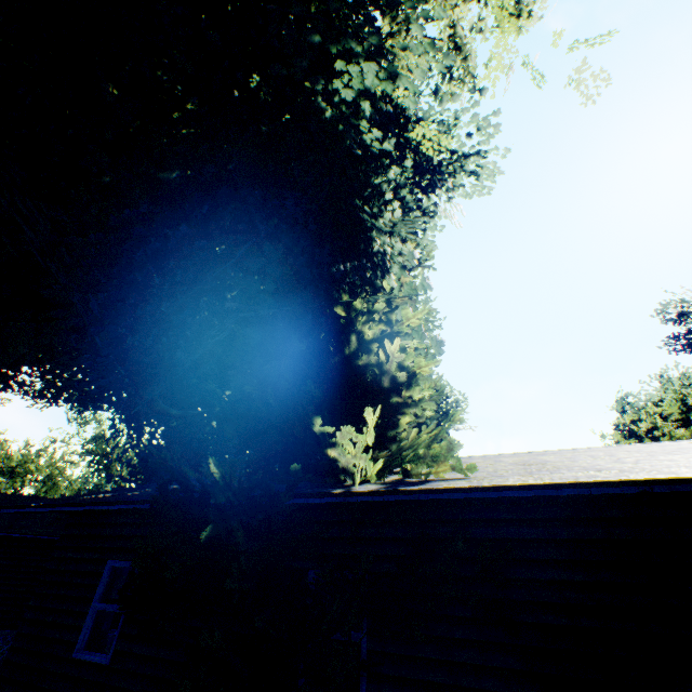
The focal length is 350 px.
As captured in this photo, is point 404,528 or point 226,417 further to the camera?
point 226,417

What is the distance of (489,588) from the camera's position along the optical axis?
4723 mm

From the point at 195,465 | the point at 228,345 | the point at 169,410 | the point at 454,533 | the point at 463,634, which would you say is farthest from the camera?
the point at 195,465

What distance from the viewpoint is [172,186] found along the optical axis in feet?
24.9

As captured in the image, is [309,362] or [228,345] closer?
[309,362]

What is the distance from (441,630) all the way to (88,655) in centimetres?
681

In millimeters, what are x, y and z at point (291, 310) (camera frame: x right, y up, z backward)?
(-1162, 748, -7363)

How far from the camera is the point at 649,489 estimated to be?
12.1 feet

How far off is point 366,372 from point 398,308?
7.31 ft

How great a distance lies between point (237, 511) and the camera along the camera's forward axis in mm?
4742

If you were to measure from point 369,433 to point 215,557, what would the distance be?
9.95 ft

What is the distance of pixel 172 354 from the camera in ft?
22.4

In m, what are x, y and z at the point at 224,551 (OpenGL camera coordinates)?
(-1.89, -3.20, -5.38)

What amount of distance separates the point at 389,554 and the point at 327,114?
799 cm

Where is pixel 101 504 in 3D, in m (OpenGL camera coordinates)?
(-4.80, -3.10, -6.78)

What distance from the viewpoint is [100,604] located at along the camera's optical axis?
7047mm

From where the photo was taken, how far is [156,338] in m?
7.01

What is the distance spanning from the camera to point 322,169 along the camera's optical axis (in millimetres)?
7316

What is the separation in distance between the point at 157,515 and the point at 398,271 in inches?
258

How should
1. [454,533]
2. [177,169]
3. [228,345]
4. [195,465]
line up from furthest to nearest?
1. [195,465]
2. [228,345]
3. [177,169]
4. [454,533]

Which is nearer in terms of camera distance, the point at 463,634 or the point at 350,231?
the point at 463,634

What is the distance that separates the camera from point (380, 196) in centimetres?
812

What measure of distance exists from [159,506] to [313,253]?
5.81m
